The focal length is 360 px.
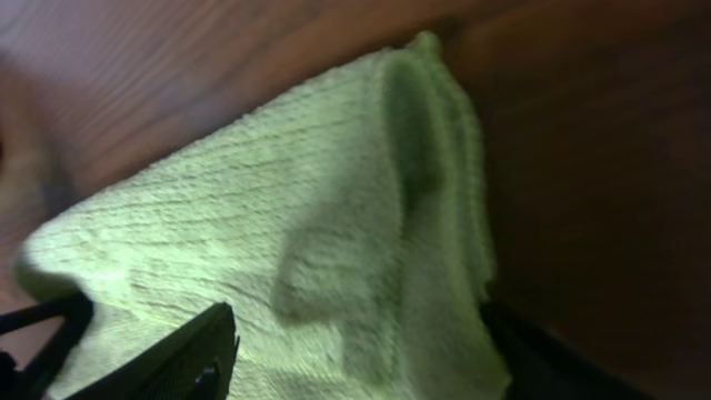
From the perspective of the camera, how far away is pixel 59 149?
10.35 inches

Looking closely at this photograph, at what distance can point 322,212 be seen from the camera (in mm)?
116

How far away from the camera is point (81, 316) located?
0.745 ft

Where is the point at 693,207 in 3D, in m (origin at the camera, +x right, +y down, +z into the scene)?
(0.070, 0.002, 0.073)

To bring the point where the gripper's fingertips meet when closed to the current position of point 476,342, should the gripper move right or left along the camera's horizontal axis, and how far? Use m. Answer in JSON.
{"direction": "right", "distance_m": 0.031}

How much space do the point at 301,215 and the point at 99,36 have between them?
0.634 ft

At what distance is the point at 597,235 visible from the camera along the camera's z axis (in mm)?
82

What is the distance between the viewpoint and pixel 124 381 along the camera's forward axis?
0.062 metres

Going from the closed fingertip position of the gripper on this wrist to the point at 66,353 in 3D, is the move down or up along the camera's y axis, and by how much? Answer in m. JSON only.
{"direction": "down", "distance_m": 0.061}

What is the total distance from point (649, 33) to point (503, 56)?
0.029m

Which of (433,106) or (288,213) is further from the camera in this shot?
(288,213)

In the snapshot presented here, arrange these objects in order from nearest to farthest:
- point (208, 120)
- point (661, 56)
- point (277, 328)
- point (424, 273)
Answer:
1. point (661, 56)
2. point (424, 273)
3. point (277, 328)
4. point (208, 120)

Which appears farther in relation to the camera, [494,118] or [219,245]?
[219,245]

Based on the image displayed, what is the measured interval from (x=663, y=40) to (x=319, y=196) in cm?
9.2

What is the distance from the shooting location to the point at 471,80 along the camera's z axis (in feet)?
0.313

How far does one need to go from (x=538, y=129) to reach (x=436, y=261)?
42 millimetres

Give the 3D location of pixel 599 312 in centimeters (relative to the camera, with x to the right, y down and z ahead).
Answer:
(5.8, 2.7, 8.3)

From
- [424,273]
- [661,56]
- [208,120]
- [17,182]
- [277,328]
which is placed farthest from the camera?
[17,182]

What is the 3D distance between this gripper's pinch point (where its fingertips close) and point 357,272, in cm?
1.9

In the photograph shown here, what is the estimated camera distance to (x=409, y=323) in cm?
9.9

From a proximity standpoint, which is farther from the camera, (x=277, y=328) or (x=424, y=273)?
(x=277, y=328)

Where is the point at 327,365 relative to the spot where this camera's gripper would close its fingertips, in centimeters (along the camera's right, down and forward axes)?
(-0.8, 1.7, 1.7)

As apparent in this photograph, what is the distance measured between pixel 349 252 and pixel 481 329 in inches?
1.67

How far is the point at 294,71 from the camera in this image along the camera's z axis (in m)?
0.130

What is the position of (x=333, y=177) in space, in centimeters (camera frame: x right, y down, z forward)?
(-0.6, -0.7, 11.3)

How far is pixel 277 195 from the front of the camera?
0.415ft
